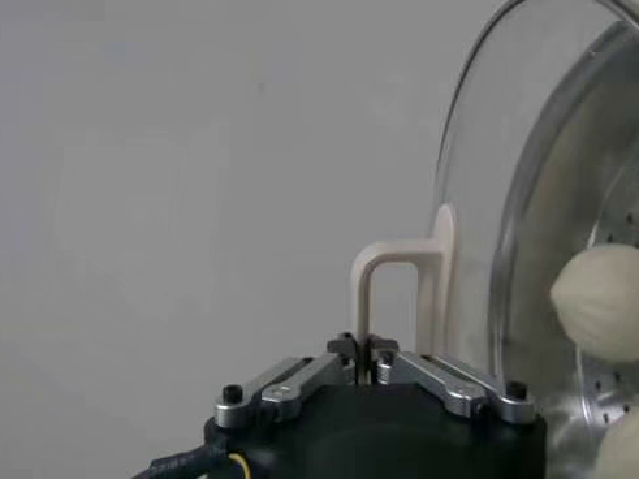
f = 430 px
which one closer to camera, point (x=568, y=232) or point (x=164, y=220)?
point (x=568, y=232)

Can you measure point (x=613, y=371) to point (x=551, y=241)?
approximately 0.101 m

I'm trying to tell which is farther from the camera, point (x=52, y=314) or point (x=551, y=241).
point (x=52, y=314)

